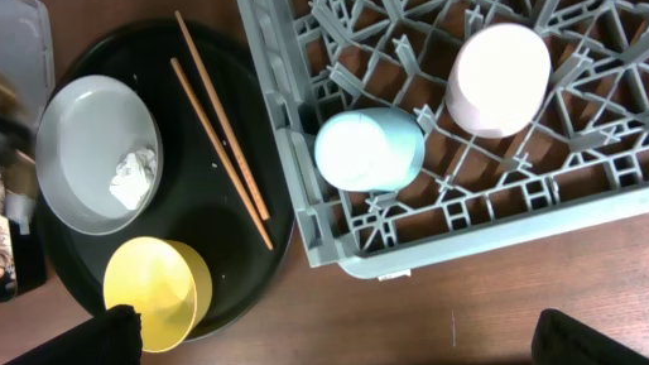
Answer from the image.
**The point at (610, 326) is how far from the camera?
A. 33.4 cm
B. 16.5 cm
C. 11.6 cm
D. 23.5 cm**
A

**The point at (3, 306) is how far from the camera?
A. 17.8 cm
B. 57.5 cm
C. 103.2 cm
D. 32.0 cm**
B

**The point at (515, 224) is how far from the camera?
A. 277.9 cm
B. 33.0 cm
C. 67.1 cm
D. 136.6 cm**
B

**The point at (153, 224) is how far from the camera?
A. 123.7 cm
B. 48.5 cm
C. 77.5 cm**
B

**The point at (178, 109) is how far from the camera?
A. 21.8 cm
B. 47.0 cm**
B

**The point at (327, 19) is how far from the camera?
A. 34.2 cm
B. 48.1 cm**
A

